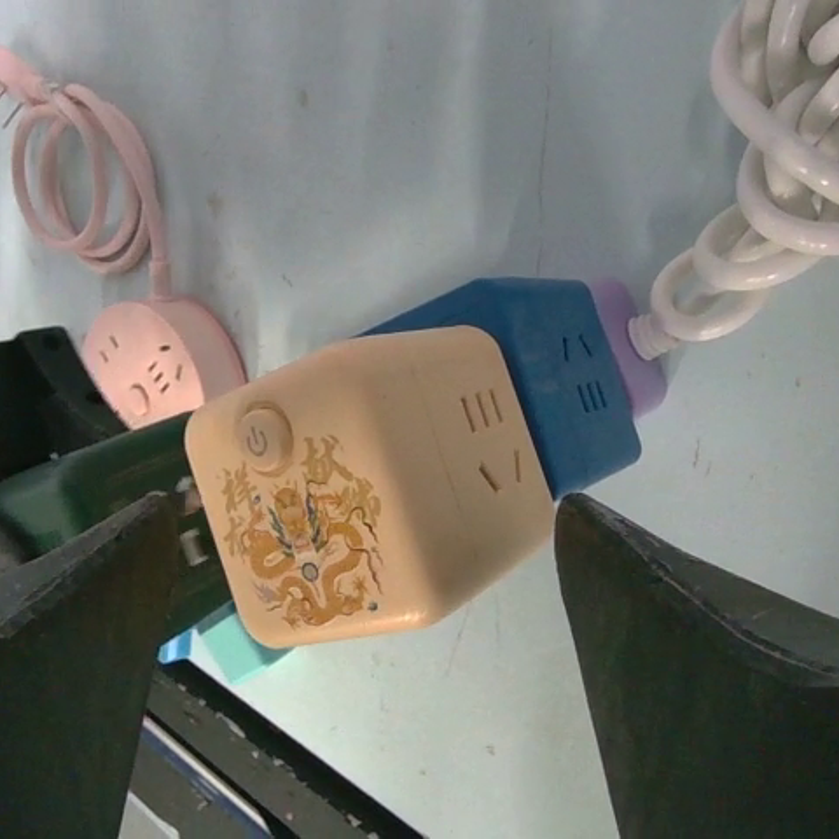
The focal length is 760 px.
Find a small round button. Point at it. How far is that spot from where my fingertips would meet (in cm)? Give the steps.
Where the fingertips would meet: pixel (362, 511), depth ≈ 14.9 cm
Small round button: pixel (264, 432), depth ≈ 14.9 cm
Forward = object depth - fingertip depth = 14.9 - 14.9 = 0.0 cm
Right of the fingertips ≈ -1.9 cm
Down from the fingertips ≈ -1.6 cm
Distance = √(forward² + right² + down²) = √(0.0² + (-1.9)² + (-1.6)²) = 2.5 cm
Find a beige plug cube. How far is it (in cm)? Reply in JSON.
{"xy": [362, 455], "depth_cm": 13.8}
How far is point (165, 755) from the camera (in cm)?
48.7
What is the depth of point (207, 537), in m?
0.215
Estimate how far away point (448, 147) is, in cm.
28.1
